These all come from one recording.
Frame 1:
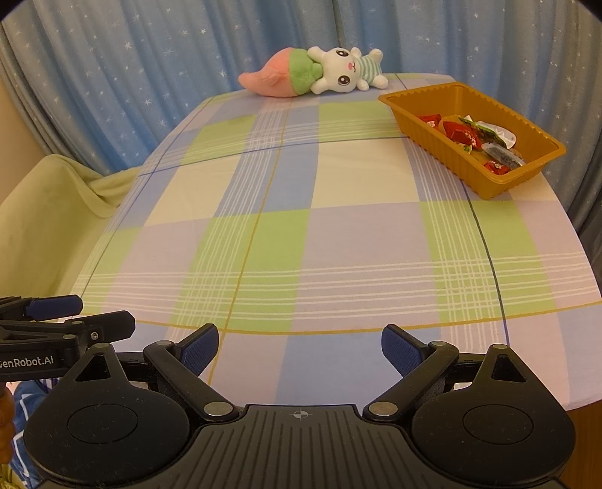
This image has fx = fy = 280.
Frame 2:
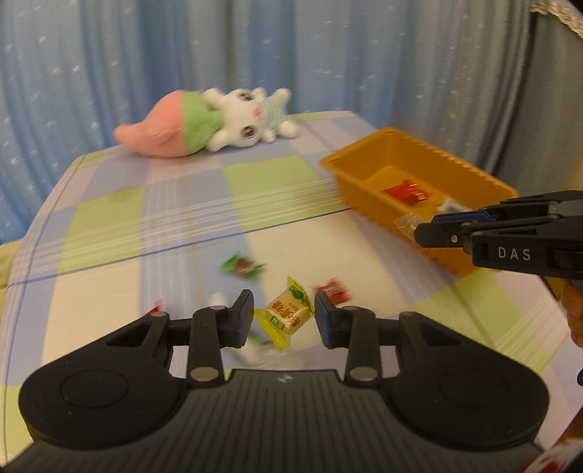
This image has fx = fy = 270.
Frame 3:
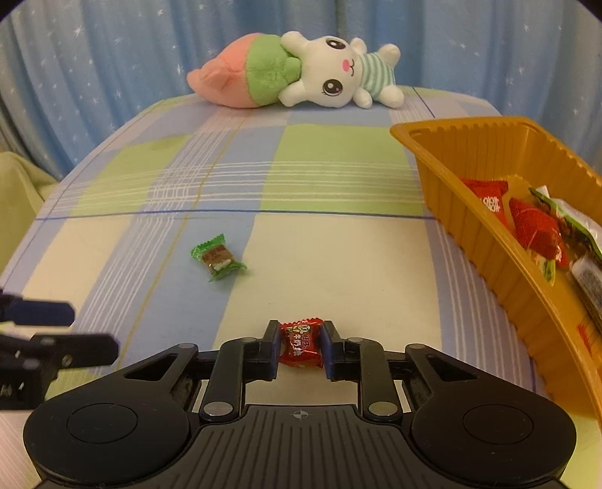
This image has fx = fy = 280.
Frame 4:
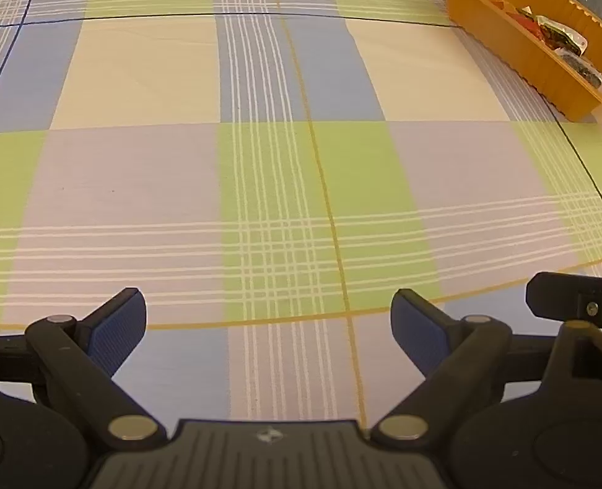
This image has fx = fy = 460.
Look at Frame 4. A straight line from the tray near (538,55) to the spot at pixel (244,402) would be 45.1 cm long.
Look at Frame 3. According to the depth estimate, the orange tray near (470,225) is 16.0 cm from the camera.
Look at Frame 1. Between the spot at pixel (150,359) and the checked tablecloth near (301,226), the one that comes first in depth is the spot at pixel (150,359).
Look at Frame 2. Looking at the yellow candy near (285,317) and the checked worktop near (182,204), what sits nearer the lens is the yellow candy.
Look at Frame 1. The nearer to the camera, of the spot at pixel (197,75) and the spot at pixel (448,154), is the spot at pixel (448,154).
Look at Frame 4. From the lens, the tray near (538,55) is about 43.1 cm away.
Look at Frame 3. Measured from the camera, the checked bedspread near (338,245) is 21.6 cm away.
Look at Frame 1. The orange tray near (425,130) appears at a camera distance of 33.5 cm.
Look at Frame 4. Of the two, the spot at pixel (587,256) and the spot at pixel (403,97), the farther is the spot at pixel (403,97).
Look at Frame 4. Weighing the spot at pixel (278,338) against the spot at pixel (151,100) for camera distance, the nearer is the spot at pixel (278,338).
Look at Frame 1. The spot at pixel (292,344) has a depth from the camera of 26.4 cm.
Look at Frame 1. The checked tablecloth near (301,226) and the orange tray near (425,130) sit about 22.2 cm from each other.
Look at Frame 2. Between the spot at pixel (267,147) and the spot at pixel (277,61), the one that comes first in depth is the spot at pixel (267,147).
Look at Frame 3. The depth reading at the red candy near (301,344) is 12.6 cm.
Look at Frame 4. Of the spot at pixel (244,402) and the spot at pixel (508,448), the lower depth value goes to the spot at pixel (508,448).
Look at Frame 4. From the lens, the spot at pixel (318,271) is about 31.2 cm away.
